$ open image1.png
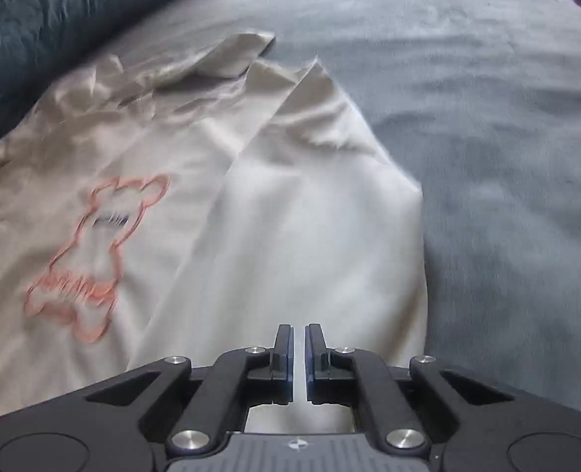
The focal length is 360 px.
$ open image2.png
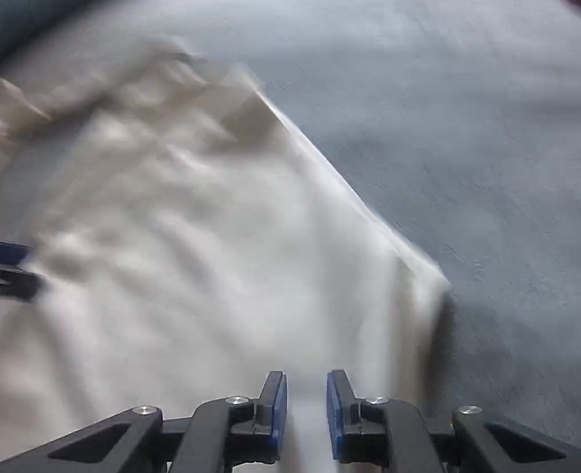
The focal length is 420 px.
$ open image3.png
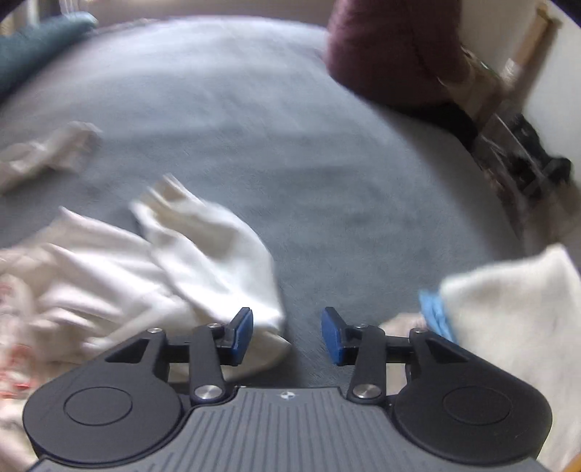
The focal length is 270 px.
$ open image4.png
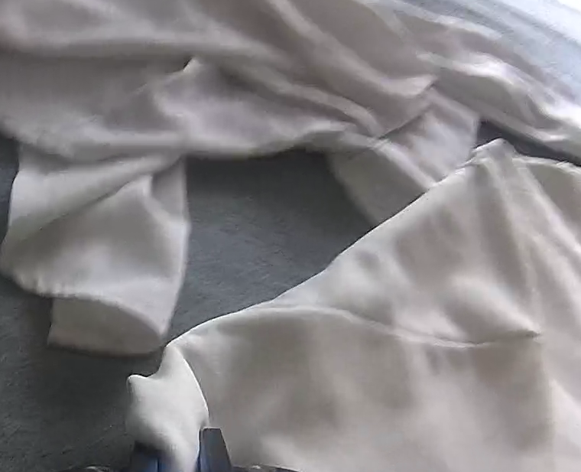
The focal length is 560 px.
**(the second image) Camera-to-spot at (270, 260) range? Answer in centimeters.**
22.5 centimeters

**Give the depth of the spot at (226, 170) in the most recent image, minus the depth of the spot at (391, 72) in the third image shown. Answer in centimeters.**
-20.4 centimeters

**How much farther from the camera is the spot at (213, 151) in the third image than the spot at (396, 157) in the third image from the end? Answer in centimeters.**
10.9 centimeters

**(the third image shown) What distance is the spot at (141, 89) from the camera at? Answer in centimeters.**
43.4 centimeters

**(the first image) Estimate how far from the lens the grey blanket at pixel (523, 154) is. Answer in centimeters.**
22.5 centimeters

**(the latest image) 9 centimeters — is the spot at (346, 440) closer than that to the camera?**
No

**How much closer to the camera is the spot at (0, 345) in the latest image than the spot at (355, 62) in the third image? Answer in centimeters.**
30.4 centimeters

